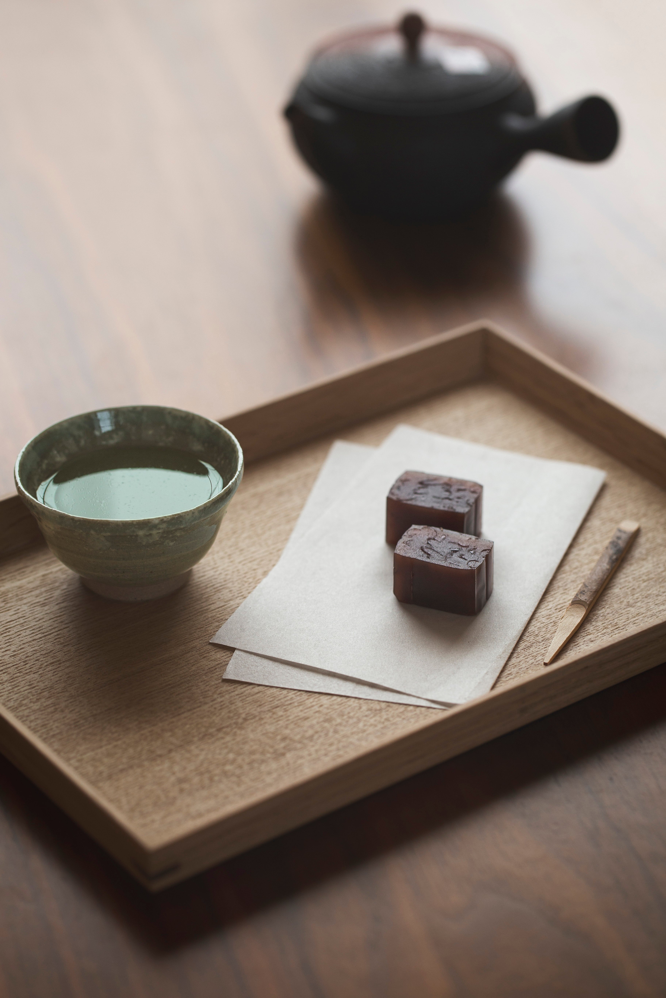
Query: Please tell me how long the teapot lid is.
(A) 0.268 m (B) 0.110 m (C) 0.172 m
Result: (B) 0.110 m
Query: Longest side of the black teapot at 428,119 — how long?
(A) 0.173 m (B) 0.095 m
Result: (A) 0.173 m
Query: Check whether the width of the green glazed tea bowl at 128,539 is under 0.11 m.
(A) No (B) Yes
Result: (B) Yes
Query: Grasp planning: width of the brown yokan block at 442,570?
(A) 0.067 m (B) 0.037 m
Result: (B) 0.037 m
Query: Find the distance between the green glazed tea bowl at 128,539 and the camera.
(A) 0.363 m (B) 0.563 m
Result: (B) 0.563 m
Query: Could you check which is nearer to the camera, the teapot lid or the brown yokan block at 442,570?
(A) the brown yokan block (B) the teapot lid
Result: (A) the brown yokan block
